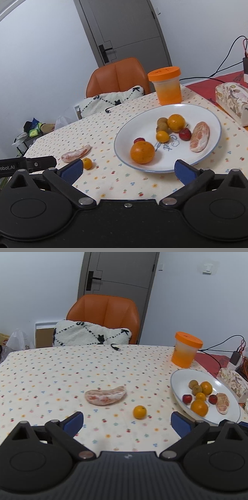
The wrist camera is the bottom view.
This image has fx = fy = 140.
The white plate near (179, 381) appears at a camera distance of 349 millimetres.
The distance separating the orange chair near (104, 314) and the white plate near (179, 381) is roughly 732 millimetres.
